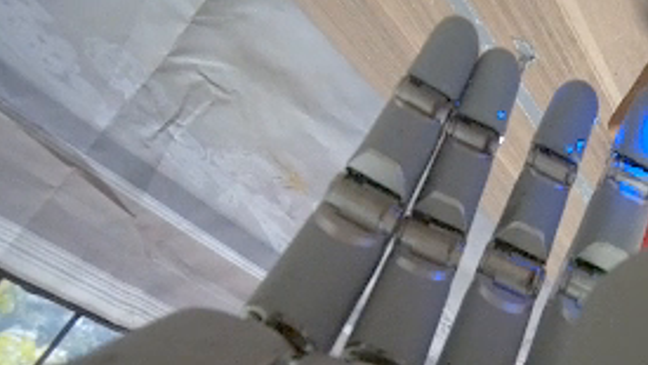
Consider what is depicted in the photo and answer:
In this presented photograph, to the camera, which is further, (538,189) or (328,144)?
(328,144)

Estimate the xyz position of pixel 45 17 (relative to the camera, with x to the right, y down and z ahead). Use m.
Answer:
(-0.175, -0.098, 0.453)

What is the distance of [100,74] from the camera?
1.548 ft

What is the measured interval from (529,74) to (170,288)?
1.212ft

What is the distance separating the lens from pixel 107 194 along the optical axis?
0.49 meters

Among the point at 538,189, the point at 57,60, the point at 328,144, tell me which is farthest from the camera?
the point at 328,144

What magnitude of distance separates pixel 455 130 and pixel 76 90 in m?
0.40

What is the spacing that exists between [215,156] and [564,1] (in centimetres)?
36.2

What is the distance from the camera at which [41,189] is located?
1.546 ft

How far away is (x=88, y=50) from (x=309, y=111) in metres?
0.17

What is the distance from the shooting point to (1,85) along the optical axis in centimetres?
45.3

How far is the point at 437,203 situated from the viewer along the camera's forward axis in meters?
0.12

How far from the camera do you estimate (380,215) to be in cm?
11.1

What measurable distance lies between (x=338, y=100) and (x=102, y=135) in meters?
0.19

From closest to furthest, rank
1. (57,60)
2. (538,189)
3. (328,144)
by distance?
(538,189) < (57,60) < (328,144)

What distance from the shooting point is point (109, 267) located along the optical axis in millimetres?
498

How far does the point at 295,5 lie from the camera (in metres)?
0.51

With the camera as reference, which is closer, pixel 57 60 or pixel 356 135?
pixel 57 60

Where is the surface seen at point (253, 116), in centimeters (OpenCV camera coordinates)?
(-5.4, -5.1, 51.8)

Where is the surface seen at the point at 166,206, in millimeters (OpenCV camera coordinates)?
(-122, 22, 504)

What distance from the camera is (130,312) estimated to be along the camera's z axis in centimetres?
51.1

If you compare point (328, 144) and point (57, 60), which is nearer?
point (57, 60)

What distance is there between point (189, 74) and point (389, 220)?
40.8cm
